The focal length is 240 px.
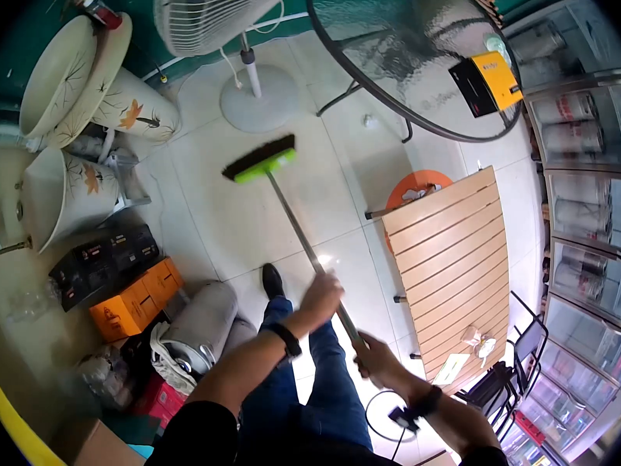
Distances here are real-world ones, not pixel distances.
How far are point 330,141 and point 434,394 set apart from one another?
3.516 feet

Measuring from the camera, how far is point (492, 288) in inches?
32.77

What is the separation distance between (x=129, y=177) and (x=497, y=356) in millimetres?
2270

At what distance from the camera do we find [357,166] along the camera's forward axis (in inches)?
43.64

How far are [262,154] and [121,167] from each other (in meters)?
0.761

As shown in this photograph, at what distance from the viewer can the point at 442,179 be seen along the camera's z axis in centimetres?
115.8

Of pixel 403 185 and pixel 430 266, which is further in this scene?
pixel 403 185

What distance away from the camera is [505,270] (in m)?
0.838

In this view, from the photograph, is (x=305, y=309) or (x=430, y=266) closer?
(x=305, y=309)

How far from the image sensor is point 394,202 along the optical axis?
1144 millimetres

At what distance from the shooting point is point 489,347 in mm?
862

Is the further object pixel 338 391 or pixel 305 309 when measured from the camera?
pixel 338 391

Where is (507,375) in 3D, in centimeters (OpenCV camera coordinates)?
(125.8, 90.8, 91.4)

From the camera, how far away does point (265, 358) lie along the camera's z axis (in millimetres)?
356

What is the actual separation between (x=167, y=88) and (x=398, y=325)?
1.838m

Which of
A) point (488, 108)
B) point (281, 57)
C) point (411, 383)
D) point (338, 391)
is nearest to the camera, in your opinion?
point (411, 383)

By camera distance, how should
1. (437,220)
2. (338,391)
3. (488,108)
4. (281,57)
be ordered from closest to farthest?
(488,108) → (338,391) → (437,220) → (281,57)

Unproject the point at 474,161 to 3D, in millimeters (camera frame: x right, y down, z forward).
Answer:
(1019, -449, 1182)

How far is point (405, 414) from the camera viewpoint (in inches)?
12.34

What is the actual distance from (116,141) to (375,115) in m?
1.305

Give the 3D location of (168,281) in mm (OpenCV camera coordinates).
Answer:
(-652, 221, 937)

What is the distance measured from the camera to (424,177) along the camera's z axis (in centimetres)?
114.9

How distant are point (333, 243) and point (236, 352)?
0.887 meters
